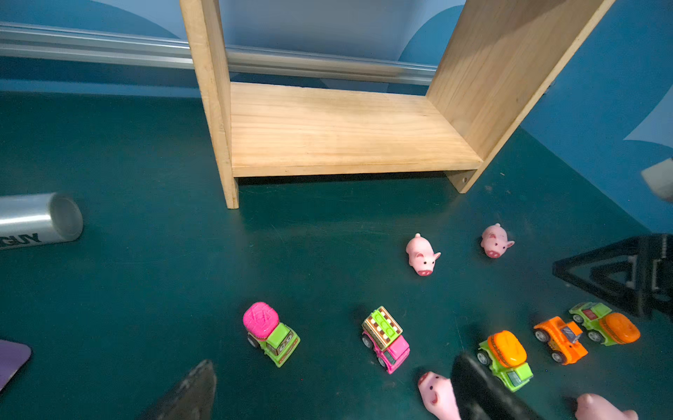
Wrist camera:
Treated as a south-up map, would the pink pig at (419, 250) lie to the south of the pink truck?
yes
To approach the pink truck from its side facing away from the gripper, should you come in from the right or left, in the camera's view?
right
